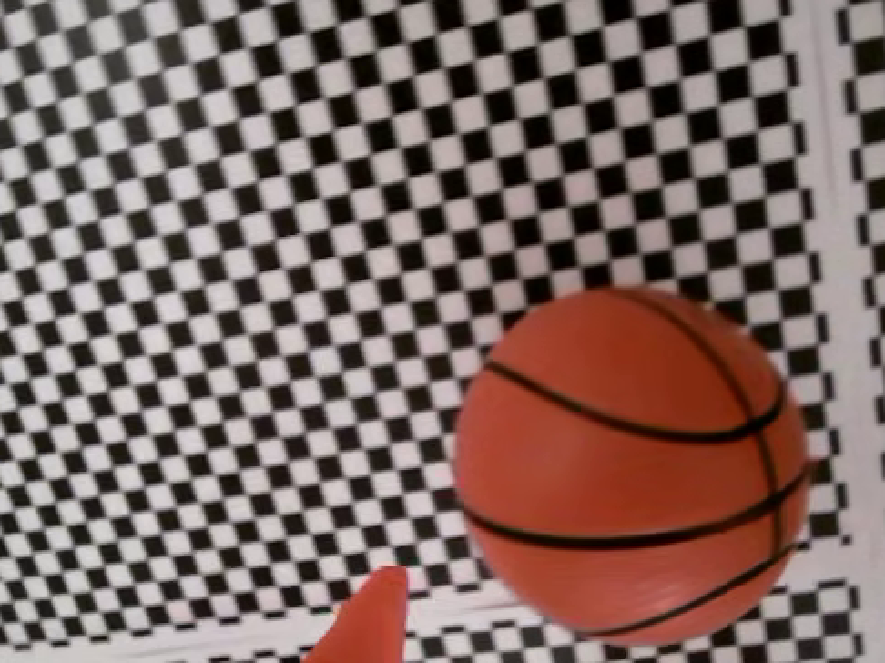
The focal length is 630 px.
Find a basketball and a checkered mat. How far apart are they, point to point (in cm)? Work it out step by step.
Basketball: pixel (632, 456), depth ≈ 9.3 cm
Checkered mat: pixel (183, 193), depth ≈ 15.1 cm
Gap in the image plane ≈ 10.5 cm
Depth gap = 15.1 − 9.3 = 5.8 cm
Distance = √(gap in the image plane² + depth gap²) = √(10.5² + 5.8²) = 12.0 cm
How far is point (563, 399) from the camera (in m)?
0.10
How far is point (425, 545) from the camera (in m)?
0.17
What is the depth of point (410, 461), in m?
0.16
